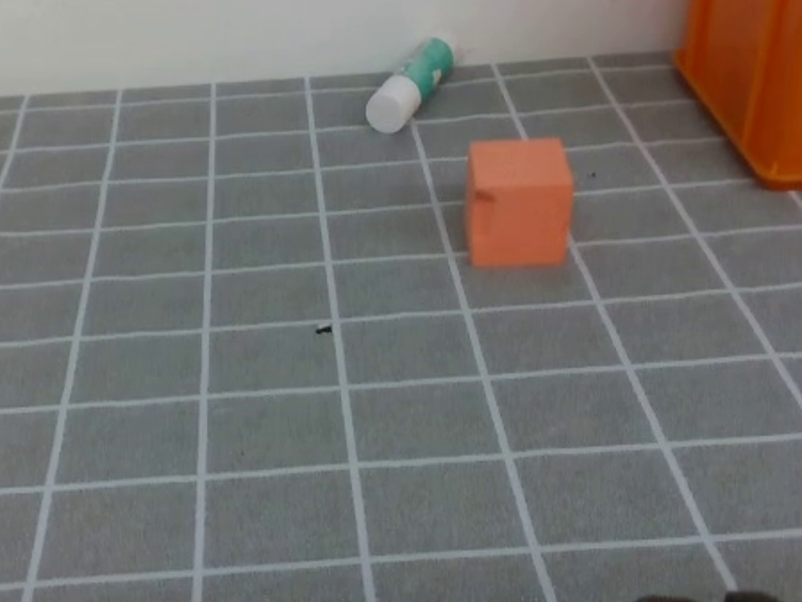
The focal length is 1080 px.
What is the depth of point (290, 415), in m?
0.373
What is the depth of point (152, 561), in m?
0.324
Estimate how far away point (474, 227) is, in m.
0.427
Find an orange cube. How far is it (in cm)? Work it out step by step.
Location: (520, 181)
Opposite edges: (519, 142), (519, 265)
Size in pixels = 265 - 142 = 123 px
True size ≈ 4.9 cm
Distance = focal length × true size / size in pixels = 1080 × 4.9 / 123 = 43.0 cm
